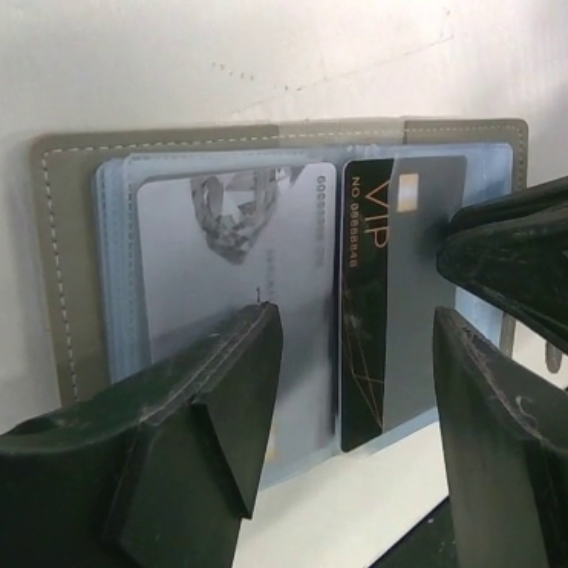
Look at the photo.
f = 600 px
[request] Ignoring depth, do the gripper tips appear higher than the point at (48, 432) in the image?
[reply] yes
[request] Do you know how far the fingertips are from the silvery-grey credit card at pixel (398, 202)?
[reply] 44 mm
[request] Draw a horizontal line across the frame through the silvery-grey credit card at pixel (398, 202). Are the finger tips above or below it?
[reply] below
